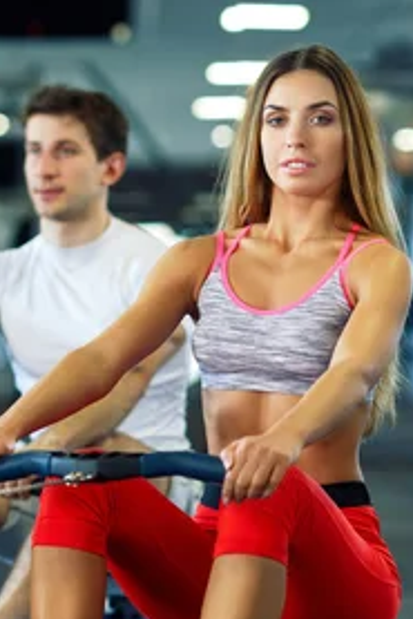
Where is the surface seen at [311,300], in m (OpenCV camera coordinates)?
(0.15, -0.01, 2.78)

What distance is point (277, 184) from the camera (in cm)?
289

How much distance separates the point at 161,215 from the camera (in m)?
10.2

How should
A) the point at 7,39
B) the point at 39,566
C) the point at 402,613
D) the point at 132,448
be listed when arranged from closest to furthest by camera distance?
the point at 39,566 < the point at 132,448 < the point at 402,613 < the point at 7,39

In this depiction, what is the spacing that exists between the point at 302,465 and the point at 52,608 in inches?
18.0

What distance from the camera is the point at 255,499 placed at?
94.7 inches

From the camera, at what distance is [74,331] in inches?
144

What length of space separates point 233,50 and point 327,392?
48.4ft

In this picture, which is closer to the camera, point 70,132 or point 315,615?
point 315,615

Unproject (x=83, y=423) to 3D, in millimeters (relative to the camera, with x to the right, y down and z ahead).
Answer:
(-215, 199, 3424)

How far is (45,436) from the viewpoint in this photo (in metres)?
3.44

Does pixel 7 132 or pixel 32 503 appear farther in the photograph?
pixel 7 132

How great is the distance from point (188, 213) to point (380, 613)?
25.2 feet

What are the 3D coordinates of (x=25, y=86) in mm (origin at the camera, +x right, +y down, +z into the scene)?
(-925, -1140, 10105)

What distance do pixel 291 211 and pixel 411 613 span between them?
2990mm

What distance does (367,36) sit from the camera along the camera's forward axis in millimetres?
16197

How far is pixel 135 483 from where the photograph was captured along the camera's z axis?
2610 mm

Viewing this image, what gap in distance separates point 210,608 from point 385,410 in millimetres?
668

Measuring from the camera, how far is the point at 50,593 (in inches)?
101

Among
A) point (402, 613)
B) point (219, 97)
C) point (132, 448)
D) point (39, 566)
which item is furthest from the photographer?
point (219, 97)

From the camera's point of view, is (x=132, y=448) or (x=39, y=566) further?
(x=132, y=448)

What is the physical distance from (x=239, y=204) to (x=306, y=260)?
0.67ft

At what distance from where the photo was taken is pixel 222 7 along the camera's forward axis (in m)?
14.5
